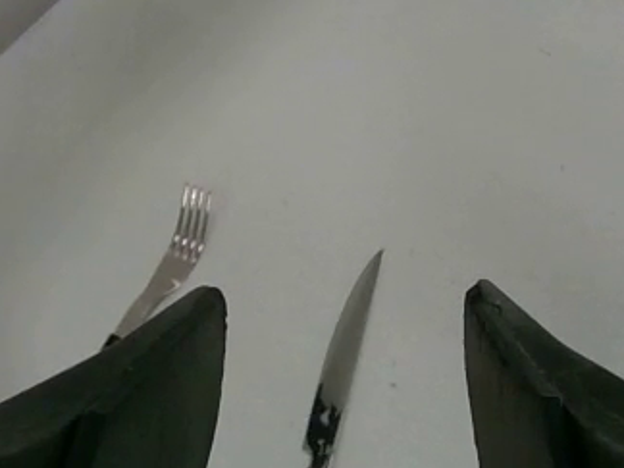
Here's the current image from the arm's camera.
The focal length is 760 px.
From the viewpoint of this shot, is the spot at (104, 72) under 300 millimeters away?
no
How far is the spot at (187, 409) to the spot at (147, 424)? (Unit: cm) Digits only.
2.0
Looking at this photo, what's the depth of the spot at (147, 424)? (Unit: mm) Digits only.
99
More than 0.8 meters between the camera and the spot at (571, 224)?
no
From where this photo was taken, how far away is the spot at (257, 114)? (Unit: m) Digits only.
0.499
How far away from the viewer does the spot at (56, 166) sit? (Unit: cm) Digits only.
54.9
